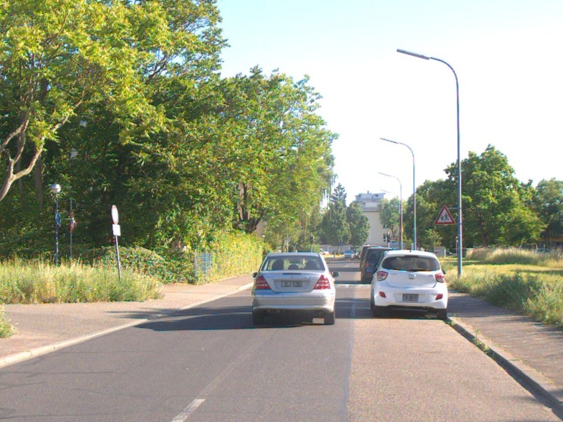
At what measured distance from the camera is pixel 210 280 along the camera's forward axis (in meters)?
40.2

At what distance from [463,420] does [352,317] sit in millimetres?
12239

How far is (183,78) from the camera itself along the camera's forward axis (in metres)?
37.9

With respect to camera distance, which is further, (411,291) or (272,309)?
(411,291)

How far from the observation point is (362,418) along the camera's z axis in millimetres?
7773

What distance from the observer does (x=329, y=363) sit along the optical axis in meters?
11.5

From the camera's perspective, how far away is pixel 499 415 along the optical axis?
8095mm

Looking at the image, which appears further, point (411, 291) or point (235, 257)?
point (235, 257)

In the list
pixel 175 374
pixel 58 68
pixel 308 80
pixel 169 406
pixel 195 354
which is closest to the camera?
pixel 169 406

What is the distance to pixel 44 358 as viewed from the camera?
1288 centimetres

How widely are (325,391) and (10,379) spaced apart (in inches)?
165

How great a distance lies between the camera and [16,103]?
3996 centimetres

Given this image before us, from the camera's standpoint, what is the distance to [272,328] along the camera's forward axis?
17.0m

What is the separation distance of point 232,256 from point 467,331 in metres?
32.6

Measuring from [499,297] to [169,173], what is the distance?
48.1 ft

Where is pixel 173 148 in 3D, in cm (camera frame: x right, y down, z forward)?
(-434, -241, 3412)

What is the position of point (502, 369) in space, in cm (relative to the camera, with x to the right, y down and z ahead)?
(285, 196, 1112)

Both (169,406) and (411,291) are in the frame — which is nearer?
(169,406)

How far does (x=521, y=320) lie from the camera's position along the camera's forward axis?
18135 mm

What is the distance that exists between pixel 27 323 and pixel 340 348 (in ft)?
31.2

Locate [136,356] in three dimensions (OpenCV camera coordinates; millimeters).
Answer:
(-2183, 2084, 12636)

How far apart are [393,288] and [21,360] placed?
9477 mm

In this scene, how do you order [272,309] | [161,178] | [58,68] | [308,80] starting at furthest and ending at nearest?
1. [308,80]
2. [161,178]
3. [58,68]
4. [272,309]
